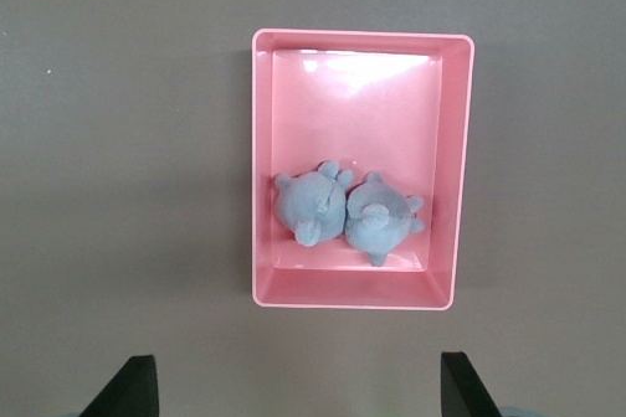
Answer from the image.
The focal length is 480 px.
Question: After a 30cm push forward along its pointing axis, is the end effector still shy of the plush seen at (312,197)? Yes or no?
Answer: Yes

